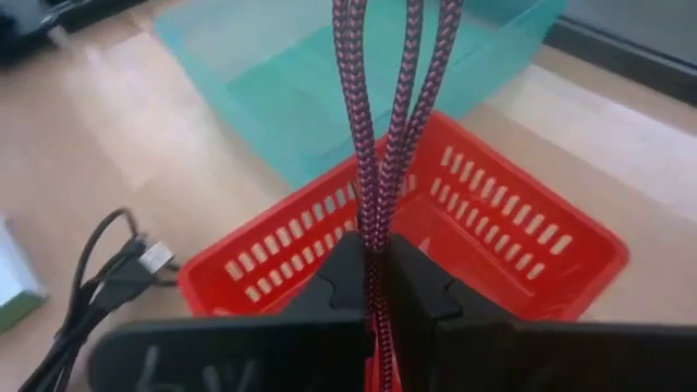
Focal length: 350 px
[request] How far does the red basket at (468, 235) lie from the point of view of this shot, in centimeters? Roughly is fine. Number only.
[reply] 20
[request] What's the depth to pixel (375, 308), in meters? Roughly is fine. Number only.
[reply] 0.09
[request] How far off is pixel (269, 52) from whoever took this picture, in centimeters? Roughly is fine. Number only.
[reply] 32
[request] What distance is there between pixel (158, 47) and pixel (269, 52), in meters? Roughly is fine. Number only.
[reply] 0.12
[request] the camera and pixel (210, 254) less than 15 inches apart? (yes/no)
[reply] yes
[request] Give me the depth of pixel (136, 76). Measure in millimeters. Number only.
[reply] 321
